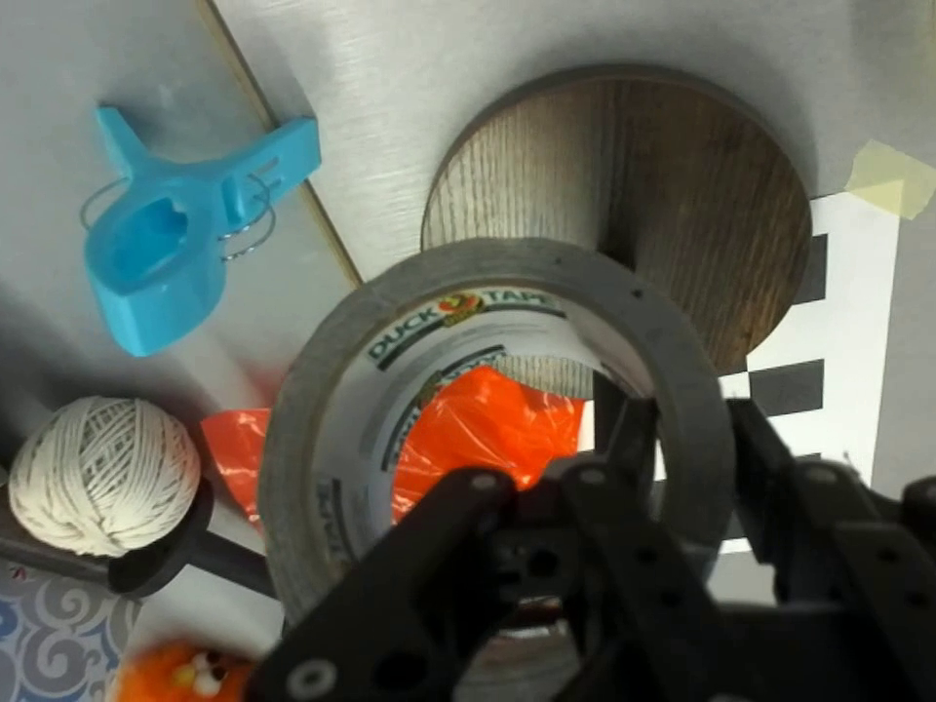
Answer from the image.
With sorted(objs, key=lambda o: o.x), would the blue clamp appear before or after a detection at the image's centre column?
Before.
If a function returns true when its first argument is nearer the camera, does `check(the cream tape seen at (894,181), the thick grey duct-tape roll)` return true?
No.
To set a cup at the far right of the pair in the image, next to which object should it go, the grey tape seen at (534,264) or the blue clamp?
The grey tape.
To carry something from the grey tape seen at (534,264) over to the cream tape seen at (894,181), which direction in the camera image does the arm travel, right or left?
Right.
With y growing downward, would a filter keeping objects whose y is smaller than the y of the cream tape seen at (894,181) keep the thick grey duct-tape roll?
No.
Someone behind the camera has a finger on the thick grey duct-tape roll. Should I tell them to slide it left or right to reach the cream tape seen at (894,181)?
Right.
